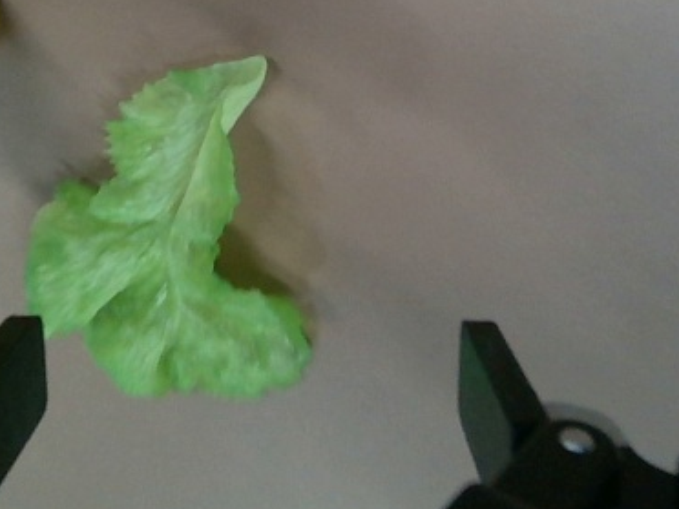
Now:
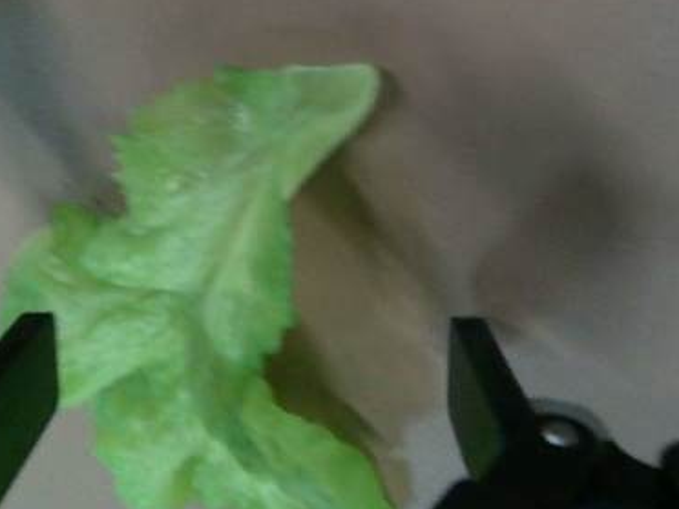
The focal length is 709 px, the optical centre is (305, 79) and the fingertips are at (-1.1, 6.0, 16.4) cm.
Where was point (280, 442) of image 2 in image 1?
[232, 310]
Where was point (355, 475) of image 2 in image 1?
[285, 320]
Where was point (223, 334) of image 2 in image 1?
[191, 231]
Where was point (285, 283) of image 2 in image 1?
[232, 182]
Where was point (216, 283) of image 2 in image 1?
[181, 206]
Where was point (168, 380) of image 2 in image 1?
[149, 290]
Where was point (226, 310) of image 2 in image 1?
[190, 218]
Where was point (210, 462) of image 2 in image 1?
[183, 346]
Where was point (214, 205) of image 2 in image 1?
[174, 157]
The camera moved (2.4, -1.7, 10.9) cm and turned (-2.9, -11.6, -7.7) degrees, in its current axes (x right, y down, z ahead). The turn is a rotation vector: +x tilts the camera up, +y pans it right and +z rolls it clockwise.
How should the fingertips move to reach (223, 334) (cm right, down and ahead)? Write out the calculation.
Same point in image 1: (191, 231)
Lens distortion: small
Corrected for the turn = (191, 231) rotated by (2.9, 11.6, 7.7) degrees = (319, 185)
Parallax in y = 185 − 334 = -149 px
Pixels from centre = 185 − 79 = 106 px
Depth = (focal length × move down − pixels from centre × move ahead) / parallax = (709 × (-1.7) − 106 × 10.9) / (-149) = (-1205.3 − 1155.4) / (-149) = -2360.7 / (-149) = 15.8 cm
Right of the camera = (x − centre x) × depth / focal length = (223 − 305) × 15.8 / 709 = -1.8 cm
Down from the camera = (y − centre y) × depth / focal length = (334 − 79) × 15.8 / 709 = 5.7 cm
From the fingertips = (right, down, depth) − fingertips = (-1.8, 5.7, 15.8) − (-1.1, 6.0, 16.4) = (-0.7, -0.3, -0.6) cm
Would the fingertips close on that exact spot? yes
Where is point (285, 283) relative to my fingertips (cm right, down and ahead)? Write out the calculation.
Same point in image 1: (232, 182)
Lens distortion: small
Corrected for the turn = (232, 182) rotated by (2.9, 11.6, 7.7) degrees = (365, 144)
Parallax in y = 144 − 283 = -139 px
Pixels from centre = 144 − 79 = 65 px
Depth = (focal length × move down − pixels from centre × move ahead) / parallax = (709 × (-1.7) − 65 × 10.9) / (-139) = (-1205.3 − 708.5) / (-139) = -1913.8 / (-139) = 13.8 cm
Right of the camera = (x − centre x) × depth / focal length = (285 − 305) × 13.8 / 709 = -0.4 cm
Down from the camera = (y − centre y) × depth / focal length = (283 − 79) × 13.8 / 709 = 4.0 cm
From the fingertips = (right, down, depth) − fingertips = (-0.4, 4.0, 13.8) − (-1.1, 6.0, 16.4) = (0.7, -2.0, -2.6) cm
Would the fingertips close on that exact spot? no
